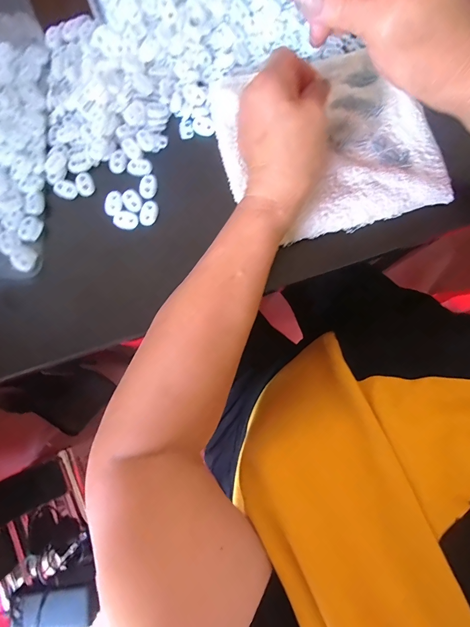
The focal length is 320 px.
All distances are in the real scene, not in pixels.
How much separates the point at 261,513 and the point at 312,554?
4.8cm

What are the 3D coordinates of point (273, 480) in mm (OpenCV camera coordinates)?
(25, 109, 207)

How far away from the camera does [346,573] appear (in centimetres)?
14.0

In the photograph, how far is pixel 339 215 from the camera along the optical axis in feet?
0.941

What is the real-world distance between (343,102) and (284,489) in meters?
0.341

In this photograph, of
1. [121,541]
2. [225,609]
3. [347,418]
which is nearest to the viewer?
[225,609]

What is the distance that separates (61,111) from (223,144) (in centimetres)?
16.3

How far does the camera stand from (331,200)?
0.941ft

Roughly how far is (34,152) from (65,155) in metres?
0.028

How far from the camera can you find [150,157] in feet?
1.018

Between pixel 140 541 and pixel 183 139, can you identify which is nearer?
pixel 140 541

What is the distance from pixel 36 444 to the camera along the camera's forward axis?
3.338ft

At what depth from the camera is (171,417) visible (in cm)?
22.3

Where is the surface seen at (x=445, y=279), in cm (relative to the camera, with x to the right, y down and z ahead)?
(70.4, -11.4, 106.1)

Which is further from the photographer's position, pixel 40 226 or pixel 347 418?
pixel 40 226

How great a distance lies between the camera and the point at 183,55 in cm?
31.5

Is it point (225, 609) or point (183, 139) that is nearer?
point (225, 609)

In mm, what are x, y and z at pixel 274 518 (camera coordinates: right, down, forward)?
(23, 119, 184)

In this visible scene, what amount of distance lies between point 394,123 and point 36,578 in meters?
0.898

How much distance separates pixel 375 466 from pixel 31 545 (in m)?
0.751

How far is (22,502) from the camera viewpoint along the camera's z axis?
707mm

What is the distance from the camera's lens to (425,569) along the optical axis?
0.433 feet

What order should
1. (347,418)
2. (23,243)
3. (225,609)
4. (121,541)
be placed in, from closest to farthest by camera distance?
(225,609), (121,541), (347,418), (23,243)
